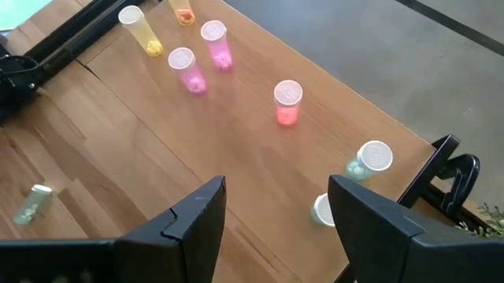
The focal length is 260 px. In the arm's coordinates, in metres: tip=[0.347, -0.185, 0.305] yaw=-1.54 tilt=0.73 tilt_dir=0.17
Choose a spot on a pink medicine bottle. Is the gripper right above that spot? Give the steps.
Pink medicine bottle: at (287, 91)
Spot straight below the gripper: (286, 216)
Offset right in the picture ≈ 0.005 m
Offset up in the picture ≈ 0.107 m
Picture right, in the arm's axes = (cos(yaw), sin(yaw)) = (cos(-1.54), sin(-1.54)) = (0.031, -1.000)
Picture up, in the arm's axes = (-sin(yaw), cos(yaw)) = (1.000, 0.031)
Move = offset right × picture right + offset up × picture up = 0.005 × (0.031, -1.000) + 0.107 × (1.000, 0.031) = (0.107, -0.002) m
Target = tip + move = (0.347, -0.185) + (0.107, -0.002) = (0.454, -0.187) m
Distance to move = √(0.107² + (-0.002)²) = 0.107 m
Lined up (within 0.02 m)? 0.107 ≥ 0.02, so no
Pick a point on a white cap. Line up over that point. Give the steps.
White cap: at (375, 156)
Spot straight below the gripper: (286, 216)
Offset right in the picture ≈ 0.075 m
Offset up in the picture ≈ 0.043 m
Picture right, in the arm's axes = (cos(yaw), sin(yaw)) = (cos(-1.54), sin(-1.54)) = (0.031, -1.000)
Picture up, in the arm's axes = (-sin(yaw), cos(yaw)) = (1.000, 0.031)
Move = offset right × picture right + offset up × picture up = 0.075 × (0.031, -1.000) + 0.043 × (1.000, 0.031) = (0.045, -0.074) m
Target = tip + move = (0.347, -0.185) + (0.045, -0.074) = (0.392, -0.259) m
Distance to move = √(0.045² + (-0.074)²) = 0.087 m
Lined up before the move (within 0.02 m)? 0.087 ≥ 0.02, so no
